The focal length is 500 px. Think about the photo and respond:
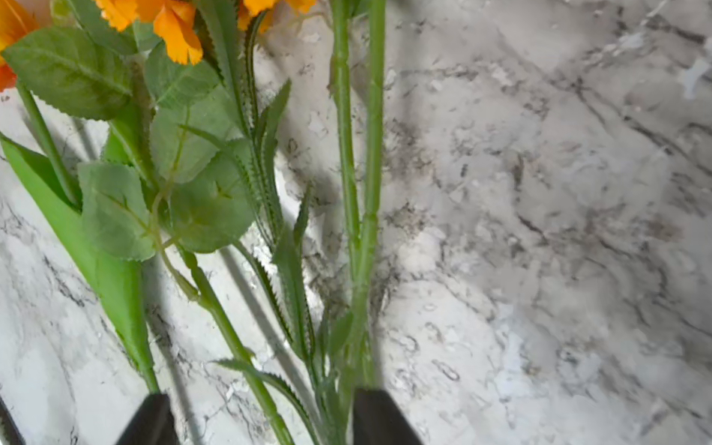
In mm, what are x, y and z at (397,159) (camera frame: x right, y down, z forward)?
(13, -21, 182)

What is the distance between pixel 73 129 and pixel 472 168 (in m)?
0.17

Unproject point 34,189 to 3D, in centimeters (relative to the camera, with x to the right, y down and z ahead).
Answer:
(-13.9, -1.2, 19.5)

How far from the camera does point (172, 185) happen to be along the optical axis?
184mm

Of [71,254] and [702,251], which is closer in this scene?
[702,251]

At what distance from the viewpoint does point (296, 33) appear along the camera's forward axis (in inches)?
7.17

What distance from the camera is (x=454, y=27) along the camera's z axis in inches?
6.79

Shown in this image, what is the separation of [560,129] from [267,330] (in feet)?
0.40

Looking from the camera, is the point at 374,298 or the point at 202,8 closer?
the point at 202,8

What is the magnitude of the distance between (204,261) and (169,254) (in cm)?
1.6

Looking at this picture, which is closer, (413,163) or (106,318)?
(413,163)

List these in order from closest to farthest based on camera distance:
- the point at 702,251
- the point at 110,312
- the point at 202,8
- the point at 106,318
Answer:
the point at 202,8
the point at 702,251
the point at 110,312
the point at 106,318

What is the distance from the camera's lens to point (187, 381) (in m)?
0.21

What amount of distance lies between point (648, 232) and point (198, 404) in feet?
0.55

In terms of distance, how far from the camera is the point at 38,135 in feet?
0.63

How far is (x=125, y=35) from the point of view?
182mm

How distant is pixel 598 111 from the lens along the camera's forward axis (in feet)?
0.55

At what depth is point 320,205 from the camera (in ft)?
0.62

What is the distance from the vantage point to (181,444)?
0.701 ft

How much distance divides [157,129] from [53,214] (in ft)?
0.19

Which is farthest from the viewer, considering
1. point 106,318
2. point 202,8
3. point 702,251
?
point 106,318

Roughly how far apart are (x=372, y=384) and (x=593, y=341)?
6.9 cm

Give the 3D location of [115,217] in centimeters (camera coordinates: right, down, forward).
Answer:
(-9.7, -0.1, 19.1)
